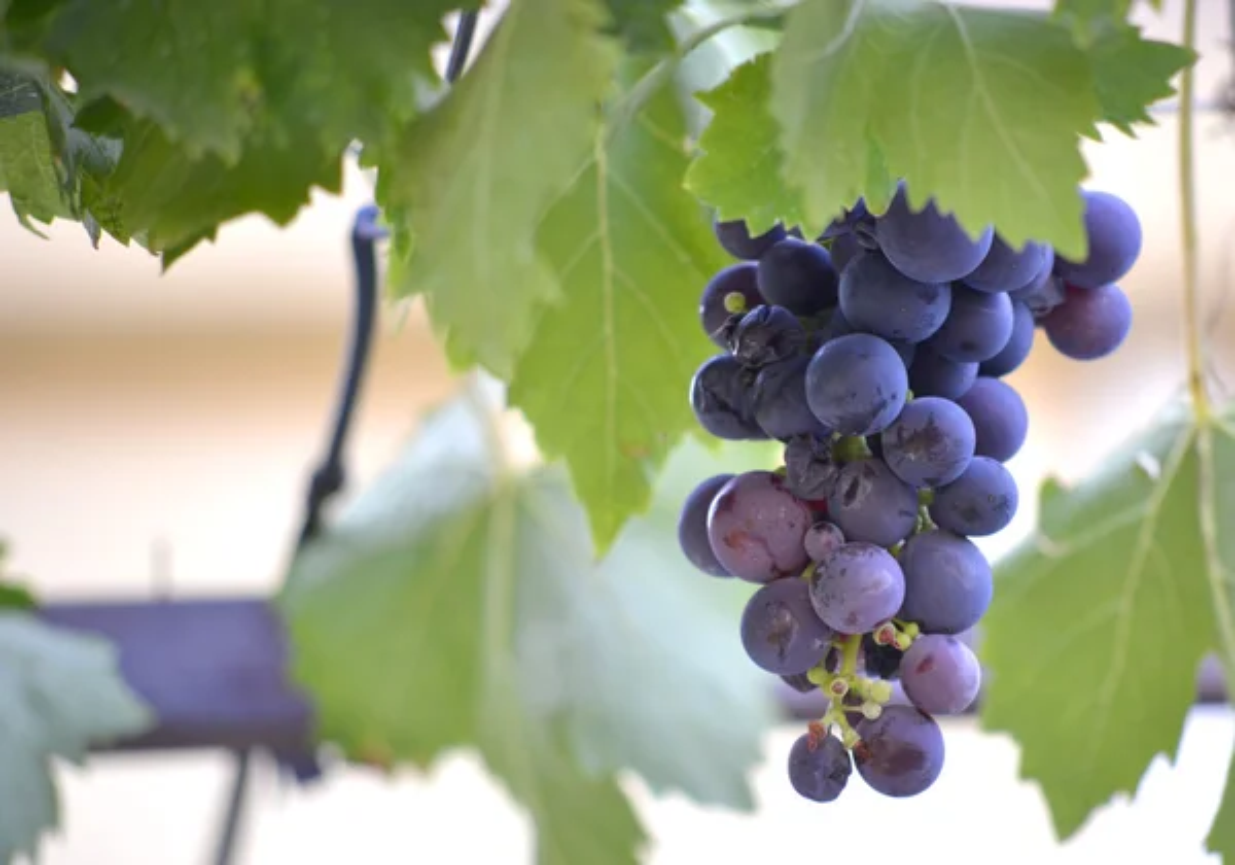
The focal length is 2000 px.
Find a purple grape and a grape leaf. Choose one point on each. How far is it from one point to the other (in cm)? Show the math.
Purple grape: at (929, 241), depth ≈ 33.3 cm
Grape leaf: at (622, 316), depth ≈ 41.0 cm
Gap in the image plane ≈ 5.2 cm
Depth gap = 41.0 - 33.3 = 7.7 cm
Total distance = √(gap in the image plane² + depth gap²) = √(5.2² + 7.7²) = 9.3 cm
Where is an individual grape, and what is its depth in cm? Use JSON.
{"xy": [758, 528], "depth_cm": 34.2}
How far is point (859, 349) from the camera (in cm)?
33.6
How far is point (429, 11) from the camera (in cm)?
33.3
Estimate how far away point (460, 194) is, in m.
0.33
